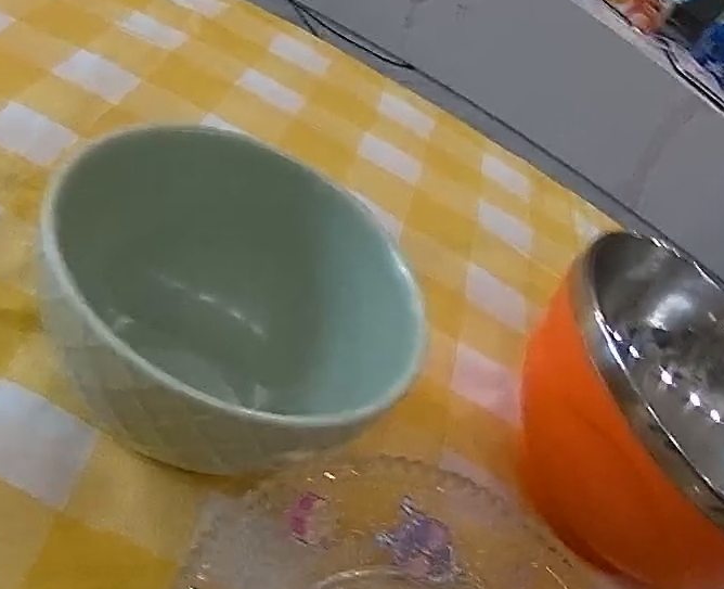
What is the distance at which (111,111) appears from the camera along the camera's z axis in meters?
0.286

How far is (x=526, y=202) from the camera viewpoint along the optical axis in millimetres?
405

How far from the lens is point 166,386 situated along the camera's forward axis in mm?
147

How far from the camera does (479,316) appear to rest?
31.2 centimetres

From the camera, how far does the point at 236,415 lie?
15.1 cm

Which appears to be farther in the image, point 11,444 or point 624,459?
point 624,459

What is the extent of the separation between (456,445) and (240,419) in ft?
0.386

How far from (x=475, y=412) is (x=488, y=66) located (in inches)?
52.81

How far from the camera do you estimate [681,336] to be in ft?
0.884

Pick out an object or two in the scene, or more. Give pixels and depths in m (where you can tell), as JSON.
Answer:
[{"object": "pale green ceramic bowl", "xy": [230, 299], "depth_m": 0.222}, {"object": "clear embossed glass plate", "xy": [409, 581]}]

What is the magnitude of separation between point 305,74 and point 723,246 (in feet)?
4.801

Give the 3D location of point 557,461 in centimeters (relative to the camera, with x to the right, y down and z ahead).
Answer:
(5.7, 4.7, 22.6)

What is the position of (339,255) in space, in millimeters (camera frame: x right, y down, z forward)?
(-6, -11, 219)

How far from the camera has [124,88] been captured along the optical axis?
30.1cm

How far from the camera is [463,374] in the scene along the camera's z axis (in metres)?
0.281

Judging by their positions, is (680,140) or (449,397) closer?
(449,397)

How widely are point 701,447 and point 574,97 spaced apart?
1.347 metres
